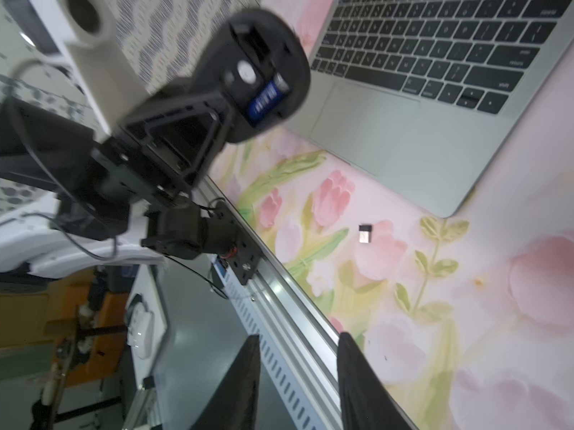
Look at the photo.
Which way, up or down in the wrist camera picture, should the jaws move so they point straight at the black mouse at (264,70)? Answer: Up.
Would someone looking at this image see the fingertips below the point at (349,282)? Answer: Yes.
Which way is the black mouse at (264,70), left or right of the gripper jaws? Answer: Left.
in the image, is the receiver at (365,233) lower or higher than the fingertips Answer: Higher.
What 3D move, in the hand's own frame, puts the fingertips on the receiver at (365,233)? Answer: 0.080 m right, 0.064 m down and 0.183 m forward.
